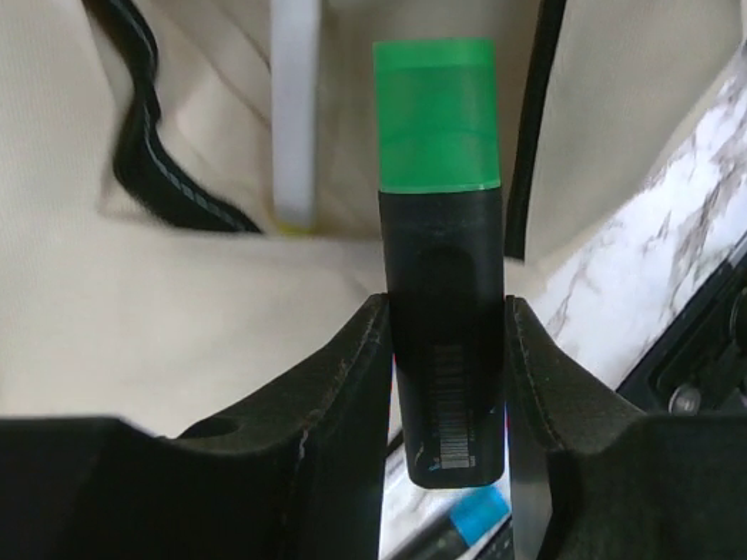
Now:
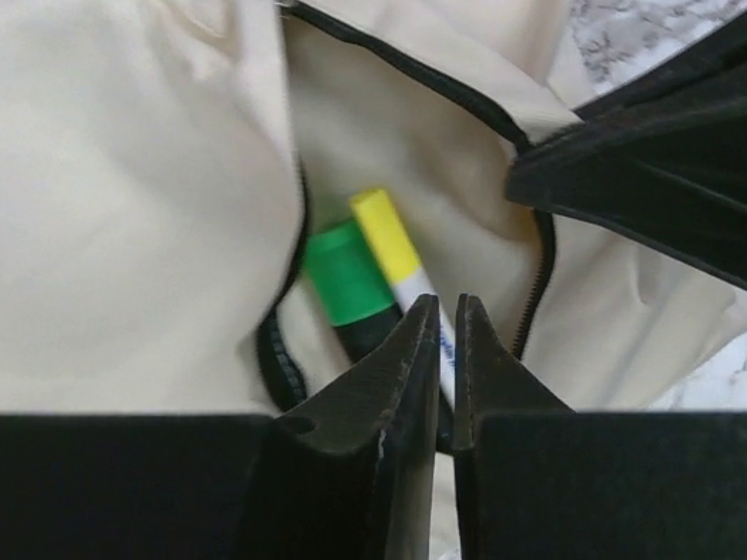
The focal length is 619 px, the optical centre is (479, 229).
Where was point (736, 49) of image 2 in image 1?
moved
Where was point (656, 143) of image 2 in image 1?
moved
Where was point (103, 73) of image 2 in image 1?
out of view
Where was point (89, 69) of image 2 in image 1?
out of view
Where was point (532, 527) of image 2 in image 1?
on the gripper
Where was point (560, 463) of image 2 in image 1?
on the gripper
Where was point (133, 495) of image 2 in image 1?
on the gripper
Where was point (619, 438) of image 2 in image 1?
on the gripper
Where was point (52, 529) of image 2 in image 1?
on the gripper
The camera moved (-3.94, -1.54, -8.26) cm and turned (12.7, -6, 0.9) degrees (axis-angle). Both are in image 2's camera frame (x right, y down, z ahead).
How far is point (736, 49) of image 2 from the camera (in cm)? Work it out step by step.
Same point in image 1: it moved, so can't triangulate
Depth by eye ≈ 14.3 cm
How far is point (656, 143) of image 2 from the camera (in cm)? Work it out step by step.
Same point in image 1: it moved, so can't triangulate
Depth by eye ≈ 15.2 cm
